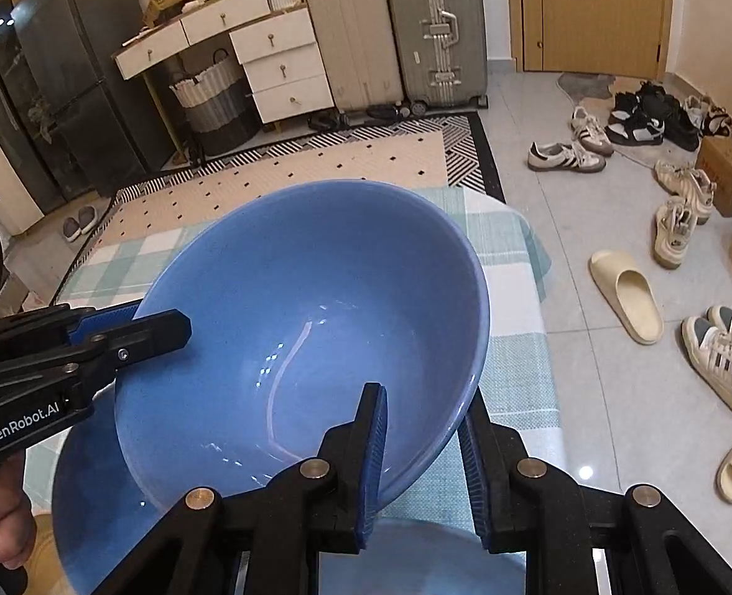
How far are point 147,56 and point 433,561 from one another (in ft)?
6.813

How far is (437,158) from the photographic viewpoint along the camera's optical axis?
133.0cm

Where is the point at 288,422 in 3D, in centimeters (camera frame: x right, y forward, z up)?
(-4.3, 19.5, -6.7)

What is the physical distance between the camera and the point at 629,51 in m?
1.499

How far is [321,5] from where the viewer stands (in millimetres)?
1218

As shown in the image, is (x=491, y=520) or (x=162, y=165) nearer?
(x=491, y=520)

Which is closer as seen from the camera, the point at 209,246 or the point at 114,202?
the point at 209,246

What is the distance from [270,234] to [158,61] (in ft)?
6.124

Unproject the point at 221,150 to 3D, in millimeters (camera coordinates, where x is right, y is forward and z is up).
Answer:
(-790, 1820, 770)

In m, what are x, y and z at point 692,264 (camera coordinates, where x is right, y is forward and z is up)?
(0.924, 0.792, 0.101)

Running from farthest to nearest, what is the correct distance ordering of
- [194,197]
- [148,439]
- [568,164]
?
1. [194,197]
2. [568,164]
3. [148,439]

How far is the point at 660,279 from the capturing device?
79.6cm

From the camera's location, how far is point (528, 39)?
1.628m

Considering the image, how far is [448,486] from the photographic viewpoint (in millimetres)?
237

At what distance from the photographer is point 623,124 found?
118.0 cm

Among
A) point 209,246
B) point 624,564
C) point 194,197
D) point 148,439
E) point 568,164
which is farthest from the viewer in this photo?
point 194,197

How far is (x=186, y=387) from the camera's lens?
0.613 feet

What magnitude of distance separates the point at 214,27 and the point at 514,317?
173.8 centimetres

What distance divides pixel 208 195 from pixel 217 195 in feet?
0.206

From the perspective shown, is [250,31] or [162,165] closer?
[250,31]

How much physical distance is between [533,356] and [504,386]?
36 millimetres

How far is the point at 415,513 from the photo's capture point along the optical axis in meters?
0.231

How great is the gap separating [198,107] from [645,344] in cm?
204.4
